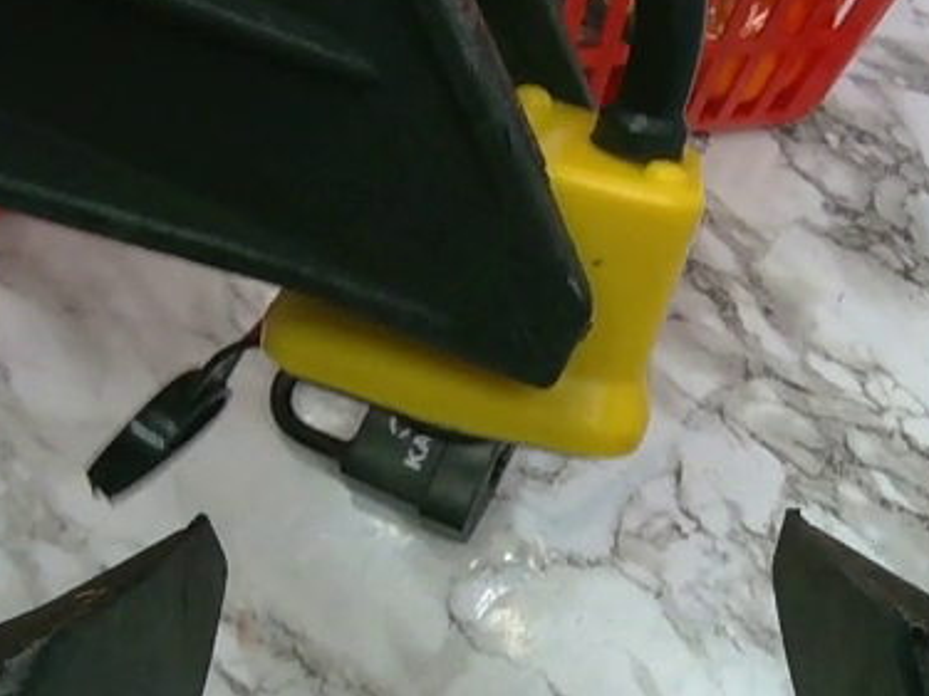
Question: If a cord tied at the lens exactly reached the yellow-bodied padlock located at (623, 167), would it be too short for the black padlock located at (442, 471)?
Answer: yes

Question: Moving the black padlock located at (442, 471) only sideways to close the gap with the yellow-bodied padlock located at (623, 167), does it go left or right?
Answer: right

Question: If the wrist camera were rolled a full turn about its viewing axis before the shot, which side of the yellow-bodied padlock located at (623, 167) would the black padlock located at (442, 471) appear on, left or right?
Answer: left

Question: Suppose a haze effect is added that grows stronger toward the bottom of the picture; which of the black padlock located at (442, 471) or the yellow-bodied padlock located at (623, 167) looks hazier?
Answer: the black padlock

